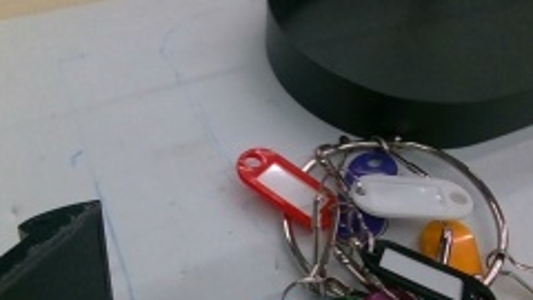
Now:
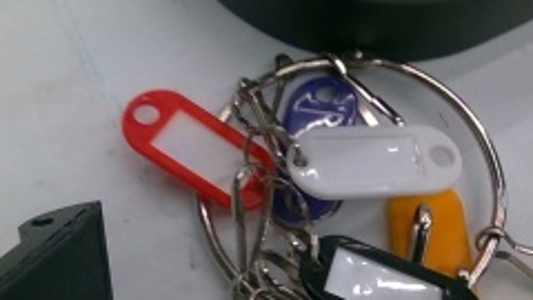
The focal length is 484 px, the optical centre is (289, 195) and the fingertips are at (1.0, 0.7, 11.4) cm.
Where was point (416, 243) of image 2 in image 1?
[442, 252]
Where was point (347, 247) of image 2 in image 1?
[394, 248]
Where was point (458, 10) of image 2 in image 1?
[466, 109]
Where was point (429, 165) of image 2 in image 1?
[449, 202]
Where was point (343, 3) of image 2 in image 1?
[385, 99]
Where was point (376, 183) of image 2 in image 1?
[412, 209]
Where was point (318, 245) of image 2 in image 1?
[373, 244]
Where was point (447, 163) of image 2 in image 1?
[462, 202]
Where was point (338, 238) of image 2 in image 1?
[387, 242]
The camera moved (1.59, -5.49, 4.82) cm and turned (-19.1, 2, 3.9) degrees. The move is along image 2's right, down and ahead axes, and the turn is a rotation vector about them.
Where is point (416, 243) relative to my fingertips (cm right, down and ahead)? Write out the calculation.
Match in image 1: (442, 252)
Lens distortion: small
Corrected for the turn = (442, 252) rotated by (19.1, -2, -3.9) degrees = (424, 79)
Disparity in y = 79 − 243 = -164 px
Pixels from centre = 79 − 195 = -116 px
Depth = (focal length × move down − pixels from centre × move ahead) / disparity = (484 × (-5.49) − (-116) × 4.82) / (-164) = (-2657.16 − (-559.12)) / (-164) = -2098.04 / (-164) = 12.8 cm
Right of the camera = (x − centre x) × depth / focal length = (416 − 289) × 12.8 / 484 = 3.4 cm
Down from the camera = (y − centre y) × depth / focal length = (243 − 195) × 12.8 / 484 = 1.3 cm
From the fingertips = (right, down, depth) − fingertips = (3.4, 1.3, 12.8) − (1.0, 0.7, 11.4) = (2.4, 0.6, 1.4) cm
Between the fingers? maybe
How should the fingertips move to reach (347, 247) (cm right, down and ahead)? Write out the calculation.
Match in image 1: (394, 248)
Lens distortion: small
Corrected for the turn = (394, 248) rotated by (19.1, -2, -3.9) degrees = (376, 78)
Disparity in y = 78 − 247 = -169 px
Pixels from centre = 78 − 195 = -117 px
Depth = (focal length × move down − pixels from centre × move ahead) / disparity = (484 × (-5.49) − (-117) × 4.82) / (-169) = (-2657.16 − (-563.94)) / (-169) = -2093.22 / (-169) = 12.4 cm
Right of the camera = (x − centre x) × depth / focal length = (347 − 289) × 12.4 / 484 = 1.5 cm
Down from the camera = (y − centre y) × depth / focal length = (247 − 195) × 12.4 / 484 = 1.3 cm
From the fingertips = (right, down, depth) − fingertips = (1.5, 1.3, 12.4) − (1.0, 0.7, 11.4) = (0.5, 0.6, 1.0) cm
Between the fingers? maybe
